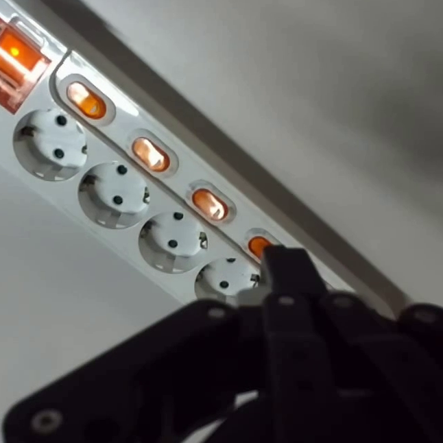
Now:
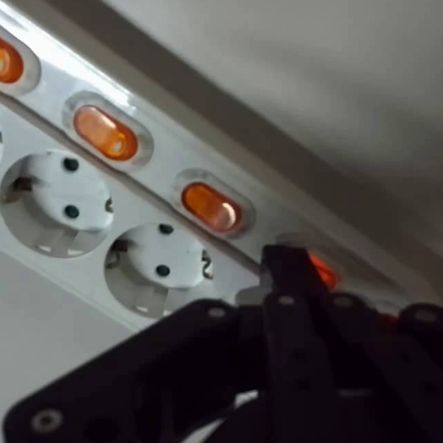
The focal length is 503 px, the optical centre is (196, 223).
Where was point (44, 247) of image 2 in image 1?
[101, 221]
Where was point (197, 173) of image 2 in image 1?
[202, 183]
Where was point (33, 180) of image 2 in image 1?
[96, 178]
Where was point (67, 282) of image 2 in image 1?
[113, 245]
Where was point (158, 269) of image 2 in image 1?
[170, 243]
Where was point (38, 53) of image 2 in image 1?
[116, 104]
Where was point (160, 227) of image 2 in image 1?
[174, 214]
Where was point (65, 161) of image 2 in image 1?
[118, 167]
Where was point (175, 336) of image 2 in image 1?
on the gripper
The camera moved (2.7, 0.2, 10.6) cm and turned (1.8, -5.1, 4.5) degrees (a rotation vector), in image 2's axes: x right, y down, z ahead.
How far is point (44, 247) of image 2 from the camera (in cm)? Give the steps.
Same point in image 1: (101, 221)
Lens distortion: small
Without the rotation = (101, 221) rotated by (-1.8, 5.1, -4.5) degrees = (147, 242)
Shift in x = 147 - 44 = 103 px
Pixels from centre = 147 - 196 = -49 px
Depth = (focal length × move right - pixels from centre × move ahead) / shift = (503 × 2.7 - (-49) × 10.6) / 103 = (1358.1 - (-519.4)) / 103 = 1877.5 / 103 = 18.2 cm
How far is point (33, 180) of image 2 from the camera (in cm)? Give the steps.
Same point in image 1: (96, 178)
Lens distortion: small
Without the rotation = (96, 178) rotated by (-1.8, 5.1, -4.5) degrees = (139, 201)
Shift in x = 139 - 33 = 106 px
Pixels from centre = 139 - 196 = -57 px
Depth = (focal length × move right - pixels from centre × move ahead) / shift = (503 × 2.7 - (-57) × 10.6) / 106 = (1358.1 - (-604.2)) / 106 = 1962.3 / 106 = 18.5 cm
